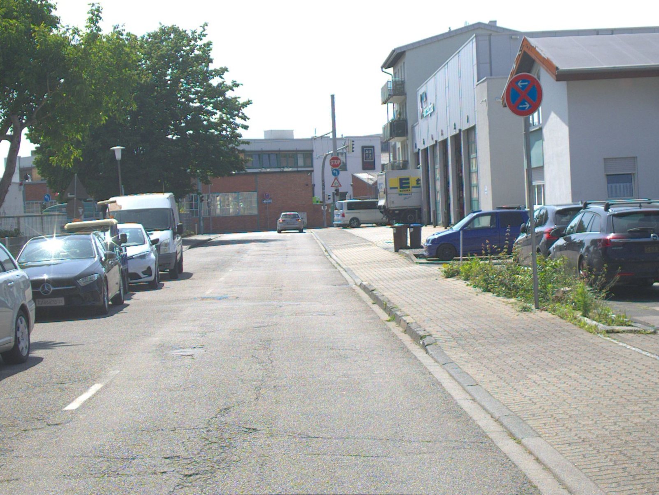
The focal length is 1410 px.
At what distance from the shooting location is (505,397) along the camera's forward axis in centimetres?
1170

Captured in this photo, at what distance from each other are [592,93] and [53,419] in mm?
33223

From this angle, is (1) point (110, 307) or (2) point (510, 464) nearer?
(2) point (510, 464)

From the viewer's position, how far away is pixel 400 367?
14305 mm

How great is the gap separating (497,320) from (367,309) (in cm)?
494

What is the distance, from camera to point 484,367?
1388cm

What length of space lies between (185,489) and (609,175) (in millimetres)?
35605

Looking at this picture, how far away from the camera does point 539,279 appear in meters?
20.9

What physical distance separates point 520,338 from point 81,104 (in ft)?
104

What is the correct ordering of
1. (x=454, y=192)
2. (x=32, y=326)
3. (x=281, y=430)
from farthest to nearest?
(x=454, y=192)
(x=32, y=326)
(x=281, y=430)

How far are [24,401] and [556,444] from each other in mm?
5023

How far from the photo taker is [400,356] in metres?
15.3

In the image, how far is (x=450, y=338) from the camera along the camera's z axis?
16285 millimetres

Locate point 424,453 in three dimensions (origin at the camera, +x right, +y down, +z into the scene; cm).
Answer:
(62, 134, 924)

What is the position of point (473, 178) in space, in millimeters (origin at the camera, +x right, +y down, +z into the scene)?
(7477, -3571, 73417)

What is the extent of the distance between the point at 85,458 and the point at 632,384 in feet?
16.0

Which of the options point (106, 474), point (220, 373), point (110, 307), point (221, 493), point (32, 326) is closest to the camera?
point (221, 493)

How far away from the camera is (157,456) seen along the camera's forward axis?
9136 mm

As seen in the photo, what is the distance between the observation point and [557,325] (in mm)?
17027

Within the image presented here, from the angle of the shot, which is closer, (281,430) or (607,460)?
(607,460)

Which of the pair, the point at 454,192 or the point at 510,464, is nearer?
the point at 510,464

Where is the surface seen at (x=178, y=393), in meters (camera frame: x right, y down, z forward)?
(-1.32, 1.27, 12.31)

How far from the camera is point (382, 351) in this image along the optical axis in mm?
15929
